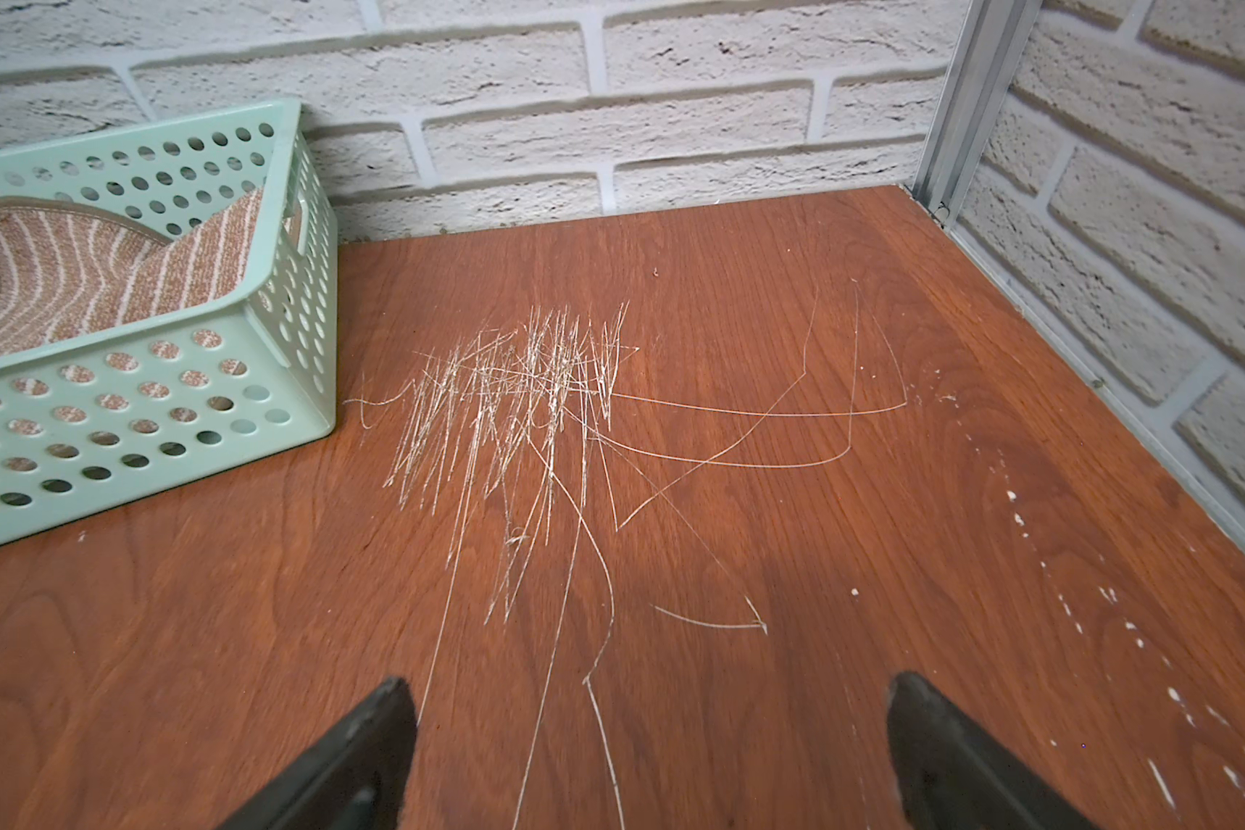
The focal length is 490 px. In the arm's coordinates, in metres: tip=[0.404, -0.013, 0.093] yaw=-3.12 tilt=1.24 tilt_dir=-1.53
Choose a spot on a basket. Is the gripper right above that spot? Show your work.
Basket: pixel (88, 442)
Where the gripper would land: (681, 795)
Error right in the picture ≈ -0.248 m
Error up in the picture ≈ 0.107 m
Picture right, in the arm's axes = (cos(yaw), sin(yaw)) = (cos(-3.12), sin(-3.12)) = (-1.000, -0.022)
Picture up, in the arm's axes = (-sin(yaw), cos(yaw)) = (0.022, -1.000)
Move = error right × picture right + error up × picture up = -0.248 × (-1.000, -0.022) + 0.107 × (0.022, -1.000) = (0.250, -0.102) m
Target = tip + move = (0.404, -0.013) + (0.250, -0.102) = (0.654, -0.115) m
Distance to move = √(0.250² + (-0.102)²) = 0.270 m
Lined up (within 0.02 m)? 0.270 ≥ 0.02, so no
